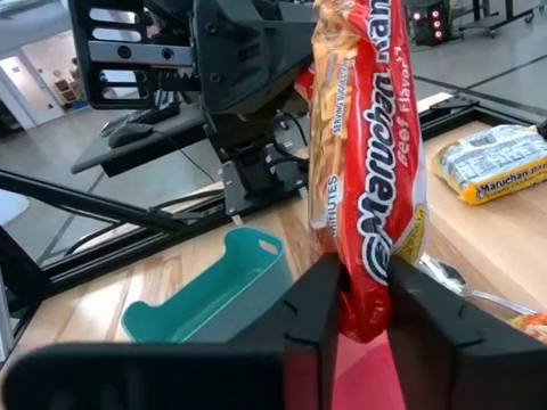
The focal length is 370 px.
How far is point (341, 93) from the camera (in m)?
0.108
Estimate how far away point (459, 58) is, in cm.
394.7
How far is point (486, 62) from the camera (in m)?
3.632
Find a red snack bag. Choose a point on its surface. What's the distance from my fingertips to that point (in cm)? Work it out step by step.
Where the fingertips would meet: pixel (364, 269), depth ~ 10.9 cm
Red snack bag: pixel (367, 206), depth ~ 9.7 cm
Forward = object depth - fingertip depth = 9.7 - 10.9 = -1.2 cm
Right of the fingertips ~ 0.0 cm
Down from the fingertips ~ -1.8 cm
Distance = sqrt(forward**2 + right**2 + down**2) = sqrt((-1.2)**2 + 0.0**2 + (-1.8)**2) = 2.2 cm
